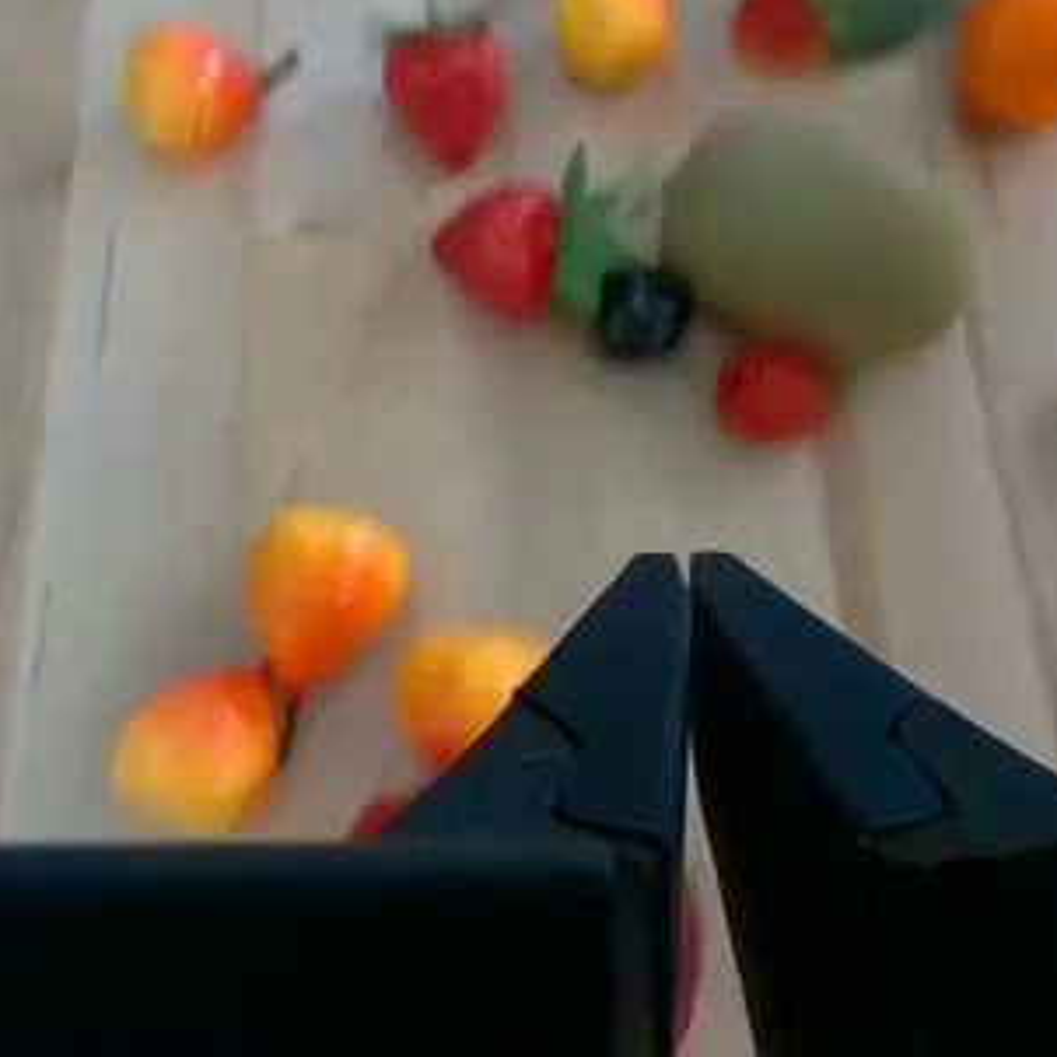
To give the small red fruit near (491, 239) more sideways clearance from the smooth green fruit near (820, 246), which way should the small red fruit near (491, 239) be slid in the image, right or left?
left
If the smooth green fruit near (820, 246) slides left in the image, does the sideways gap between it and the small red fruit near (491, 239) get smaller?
yes
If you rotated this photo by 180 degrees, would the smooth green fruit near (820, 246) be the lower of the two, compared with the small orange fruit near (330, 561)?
yes
